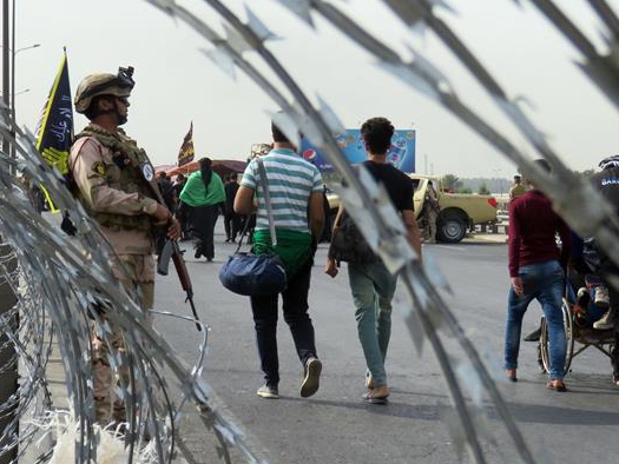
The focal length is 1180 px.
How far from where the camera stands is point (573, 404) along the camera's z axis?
27.8ft

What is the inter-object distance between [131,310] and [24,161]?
23.1 inches

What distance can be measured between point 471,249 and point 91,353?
2679cm

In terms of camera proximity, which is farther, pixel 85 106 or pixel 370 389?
pixel 370 389

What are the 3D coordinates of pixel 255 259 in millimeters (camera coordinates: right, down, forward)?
(-368, 188, 7963)

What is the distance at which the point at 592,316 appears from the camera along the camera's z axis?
9.47 metres

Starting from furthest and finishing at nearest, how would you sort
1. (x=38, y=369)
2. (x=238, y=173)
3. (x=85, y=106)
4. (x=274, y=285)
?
(x=238, y=173), (x=274, y=285), (x=85, y=106), (x=38, y=369)

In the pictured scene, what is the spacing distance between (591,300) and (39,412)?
5.92 meters

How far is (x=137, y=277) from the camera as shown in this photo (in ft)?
21.2

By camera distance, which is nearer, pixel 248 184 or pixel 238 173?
pixel 248 184

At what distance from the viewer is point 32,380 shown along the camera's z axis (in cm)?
460

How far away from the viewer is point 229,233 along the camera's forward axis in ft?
93.7

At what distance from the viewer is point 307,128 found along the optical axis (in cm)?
144

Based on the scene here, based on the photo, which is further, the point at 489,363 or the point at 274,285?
the point at 274,285

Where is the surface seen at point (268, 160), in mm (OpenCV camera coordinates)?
(-284, -489, 8072)

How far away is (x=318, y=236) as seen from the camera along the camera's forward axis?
27.5 ft

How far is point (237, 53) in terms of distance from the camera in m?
1.51

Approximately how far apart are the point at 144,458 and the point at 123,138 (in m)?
3.11

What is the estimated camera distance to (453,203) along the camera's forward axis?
110ft

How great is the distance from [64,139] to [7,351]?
7.91m

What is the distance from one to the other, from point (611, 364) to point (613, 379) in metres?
0.79

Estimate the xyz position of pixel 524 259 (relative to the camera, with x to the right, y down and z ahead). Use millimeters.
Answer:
(1628, 211, 8984)

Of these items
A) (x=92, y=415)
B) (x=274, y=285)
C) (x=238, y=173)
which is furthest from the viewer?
(x=238, y=173)
